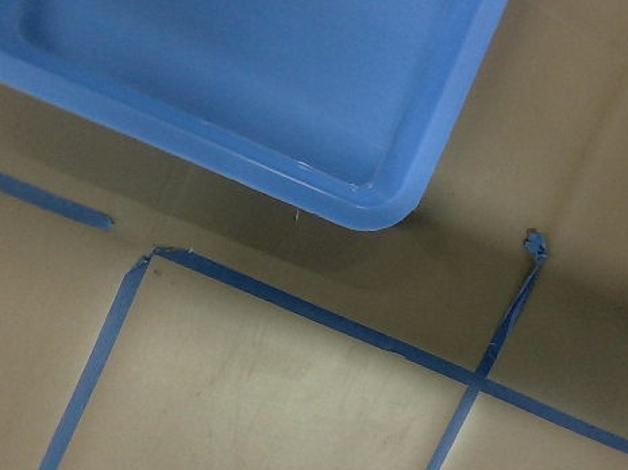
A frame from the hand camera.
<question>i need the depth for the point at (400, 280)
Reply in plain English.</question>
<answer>I'd say 40.9 cm.</answer>
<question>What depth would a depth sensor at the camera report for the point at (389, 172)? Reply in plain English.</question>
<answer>Looks like 38.9 cm.</answer>
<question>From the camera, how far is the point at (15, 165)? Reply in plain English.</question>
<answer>36.3 cm.</answer>
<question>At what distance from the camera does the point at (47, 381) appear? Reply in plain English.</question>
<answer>38.3 cm, roughly.</answer>
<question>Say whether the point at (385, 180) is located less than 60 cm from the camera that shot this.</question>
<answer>Yes.</answer>
